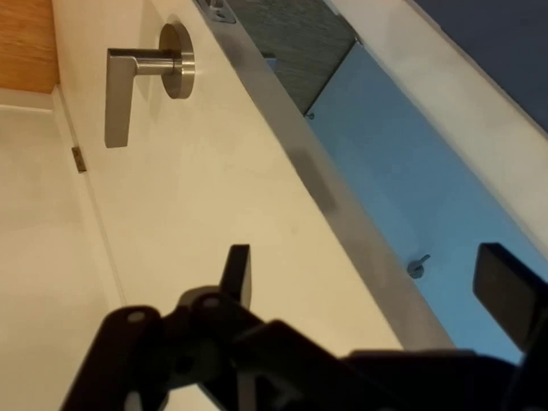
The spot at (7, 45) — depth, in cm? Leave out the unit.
125
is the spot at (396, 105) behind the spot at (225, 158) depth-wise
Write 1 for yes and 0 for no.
1
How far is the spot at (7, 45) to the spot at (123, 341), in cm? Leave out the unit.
145
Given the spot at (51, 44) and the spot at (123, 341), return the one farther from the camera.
spot at (51, 44)
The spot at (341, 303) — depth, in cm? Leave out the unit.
25
